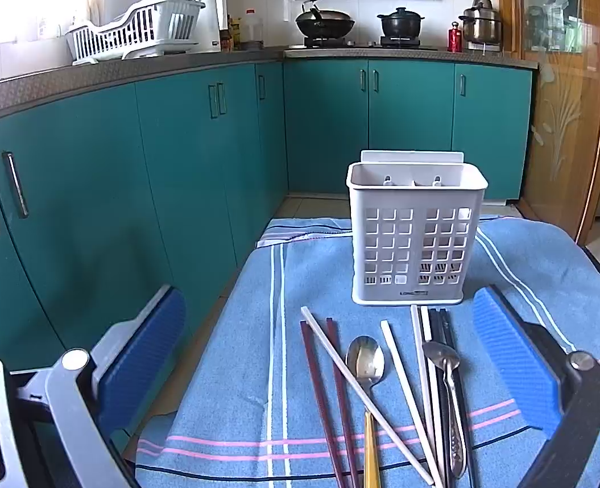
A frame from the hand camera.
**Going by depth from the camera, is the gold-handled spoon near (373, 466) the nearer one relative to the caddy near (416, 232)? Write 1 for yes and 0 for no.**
1

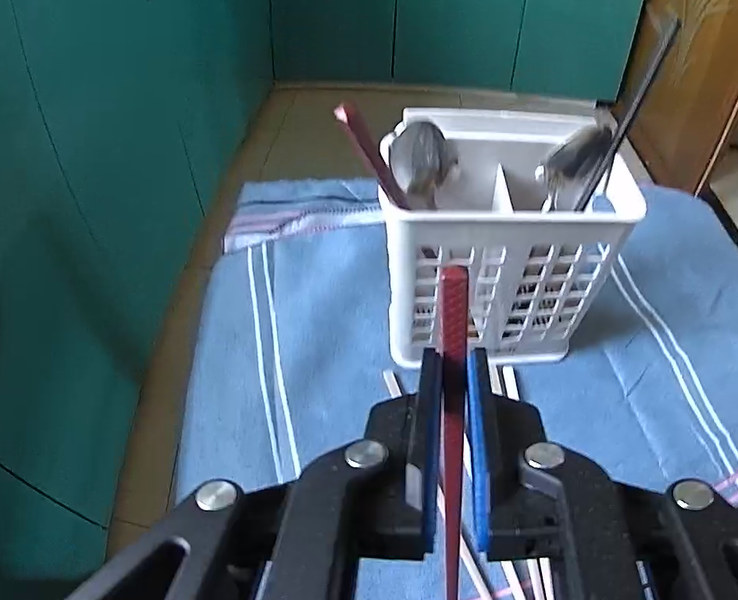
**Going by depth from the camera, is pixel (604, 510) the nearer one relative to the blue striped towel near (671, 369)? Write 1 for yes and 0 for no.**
1

